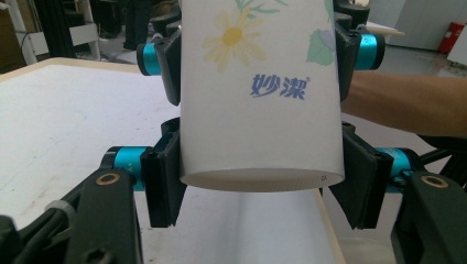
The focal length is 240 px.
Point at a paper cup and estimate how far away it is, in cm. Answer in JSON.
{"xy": [261, 131], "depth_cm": 6.6}
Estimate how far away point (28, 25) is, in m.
1.64
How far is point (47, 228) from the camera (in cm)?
6.3
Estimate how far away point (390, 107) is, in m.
0.29
